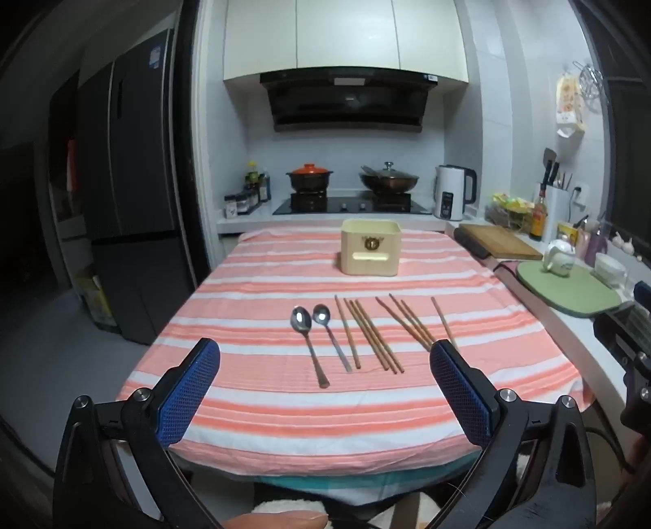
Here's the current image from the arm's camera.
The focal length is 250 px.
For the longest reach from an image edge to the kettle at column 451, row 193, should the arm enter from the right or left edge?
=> left
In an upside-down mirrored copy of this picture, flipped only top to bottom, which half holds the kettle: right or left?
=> right
